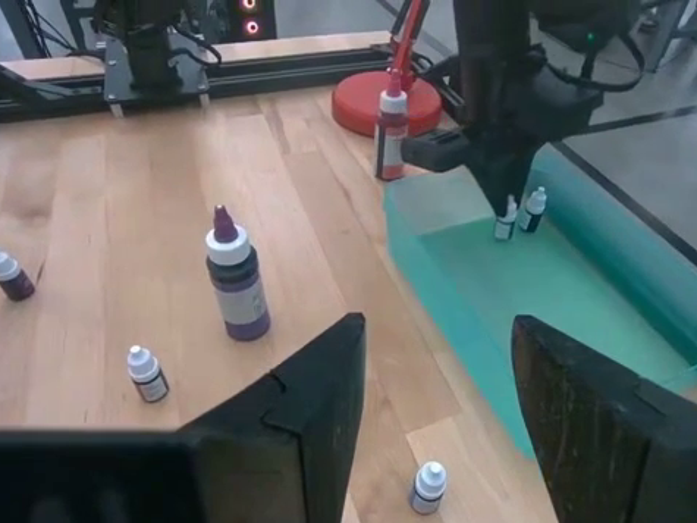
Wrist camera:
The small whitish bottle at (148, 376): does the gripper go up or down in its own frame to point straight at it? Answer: down
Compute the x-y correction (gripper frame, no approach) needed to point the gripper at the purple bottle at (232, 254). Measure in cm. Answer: 11.9 cm to the left, 5.1 cm down
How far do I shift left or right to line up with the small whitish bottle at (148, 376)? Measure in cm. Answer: 17.5 cm to the left
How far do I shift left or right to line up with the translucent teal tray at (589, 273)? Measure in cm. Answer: 17.2 cm to the right
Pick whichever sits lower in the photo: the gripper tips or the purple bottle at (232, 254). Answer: the gripper tips
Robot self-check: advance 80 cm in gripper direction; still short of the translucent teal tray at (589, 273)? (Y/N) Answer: N
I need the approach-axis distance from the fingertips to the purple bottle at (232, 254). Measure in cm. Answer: approx. 20.3 cm
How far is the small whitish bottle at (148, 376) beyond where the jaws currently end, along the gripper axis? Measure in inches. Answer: approx. 6.8 in
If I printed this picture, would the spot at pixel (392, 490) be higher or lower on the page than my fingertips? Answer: lower
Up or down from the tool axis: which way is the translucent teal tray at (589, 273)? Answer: down
